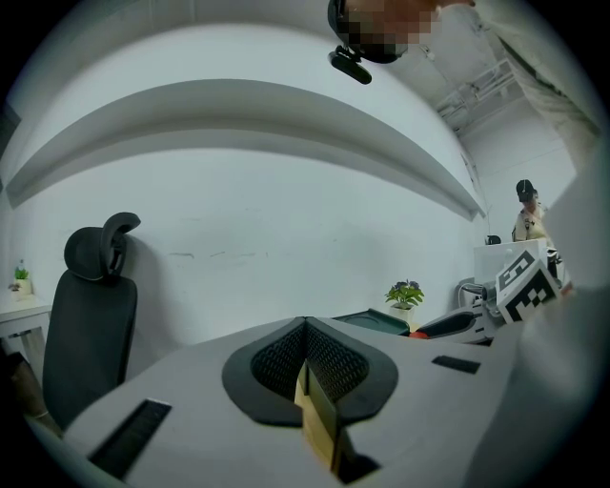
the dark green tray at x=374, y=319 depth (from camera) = 33 cm.
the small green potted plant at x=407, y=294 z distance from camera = 38 cm.
